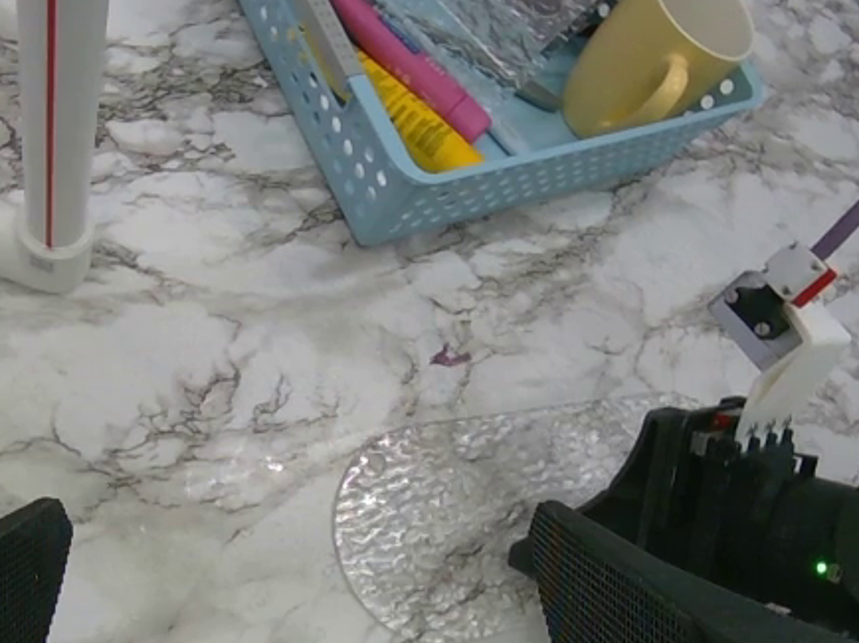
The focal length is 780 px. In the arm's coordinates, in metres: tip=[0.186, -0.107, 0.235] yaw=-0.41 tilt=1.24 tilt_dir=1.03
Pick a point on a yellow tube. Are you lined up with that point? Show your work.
Yellow tube: at (438, 149)
Where the gripper would land, going straight down: (146, 620)
Offset right in the image ≈ 0.143 m
Offset up in the image ≈ 0.270 m
Image right, in the arm's axes = (cos(yaw), sin(yaw)) = (cos(-0.41), sin(-0.41)) = (0.917, -0.399)
Image up, in the arm's axes = (-sin(yaw), cos(yaw)) = (0.399, 0.917)
Move = offset right × image right + offset up × image up = 0.143 × (0.917, -0.399) + 0.270 × (0.399, 0.917) = (0.239, 0.191) m
Goal = tip + move = (0.186, -0.107) + (0.239, 0.191) = (0.425, 0.084) m
Distance to move = √(0.239² + 0.191²) = 0.306 m
Lined up (within 0.02 m)? 0.306 ≥ 0.02, so no
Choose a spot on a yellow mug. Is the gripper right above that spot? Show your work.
Yellow mug: at (675, 36)
Where the gripper would land, going straight down: (146, 620)
Offset right in the image ≈ 0.261 m
Offset up in the image ≈ 0.324 m
Image right, in the arm's axes = (cos(yaw), sin(yaw)) = (cos(-0.41), sin(-0.41)) = (0.917, -0.399)
Image up, in the arm's axes = (-sin(yaw), cos(yaw)) = (0.399, 0.917)
Move = offset right × image right + offset up × image up = 0.261 × (0.917, -0.399) + 0.324 × (0.399, 0.917) = (0.369, 0.193) m
Goal = tip + move = (0.186, -0.107) + (0.369, 0.193) = (0.555, 0.086) m
Distance to move = √(0.369² + 0.193²) = 0.416 m
Lined up (within 0.02 m)? 0.416 ≥ 0.02, so no
